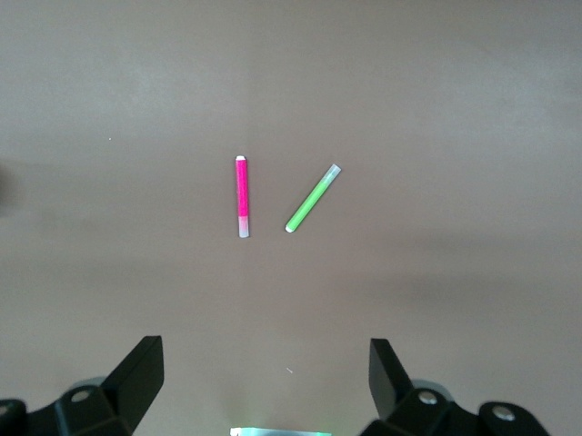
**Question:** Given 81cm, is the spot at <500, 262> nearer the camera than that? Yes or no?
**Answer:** Yes.

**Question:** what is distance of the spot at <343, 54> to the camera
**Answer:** 53.2cm.

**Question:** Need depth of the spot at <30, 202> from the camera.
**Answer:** 59.3cm.

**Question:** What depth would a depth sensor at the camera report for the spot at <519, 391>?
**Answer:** 64.0cm.

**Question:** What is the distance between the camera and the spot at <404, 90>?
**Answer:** 54.0cm.

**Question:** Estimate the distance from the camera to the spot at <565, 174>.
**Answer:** 55.9cm.

